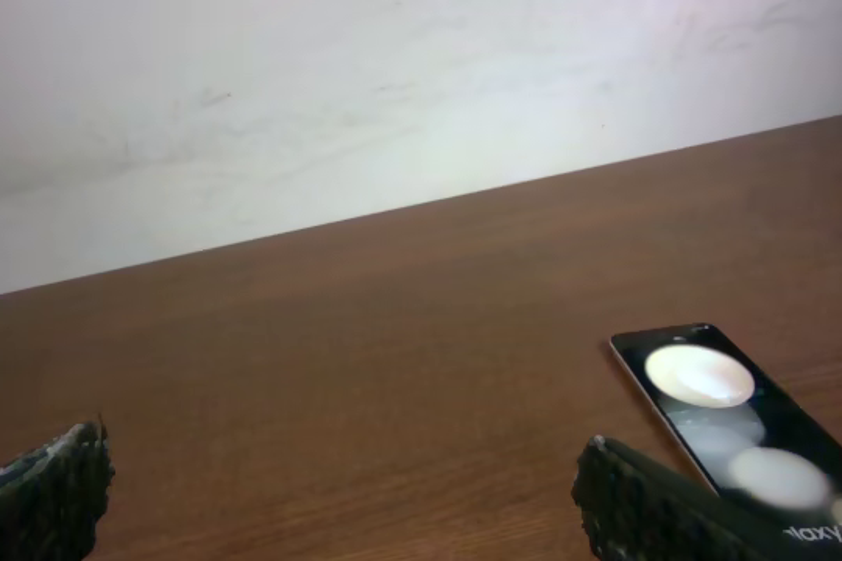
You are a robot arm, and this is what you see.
With respect to the gripper, is the phone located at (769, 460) located on the left or on the right?
Answer: right
Would the hand remain short of the phone following a 6 cm forward move along its axis?
Answer: yes
